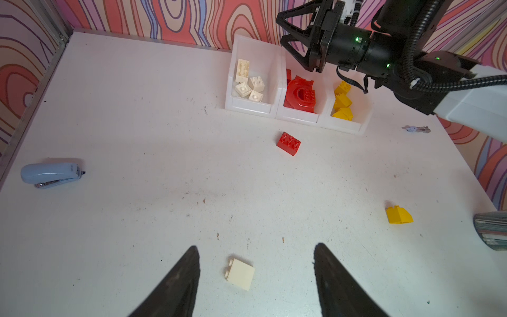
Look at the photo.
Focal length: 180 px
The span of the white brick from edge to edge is 4.5 centimeters.
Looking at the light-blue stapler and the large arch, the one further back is the large arch.
